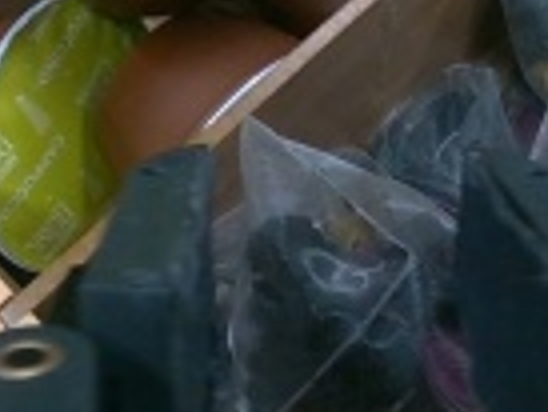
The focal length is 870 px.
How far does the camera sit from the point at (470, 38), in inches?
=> 6.6
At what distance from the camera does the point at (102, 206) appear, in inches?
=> 6.5
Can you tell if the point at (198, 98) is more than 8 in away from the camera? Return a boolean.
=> False
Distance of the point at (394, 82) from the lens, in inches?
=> 6.1
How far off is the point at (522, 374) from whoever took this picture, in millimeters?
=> 80
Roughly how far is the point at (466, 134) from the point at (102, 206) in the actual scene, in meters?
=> 0.070
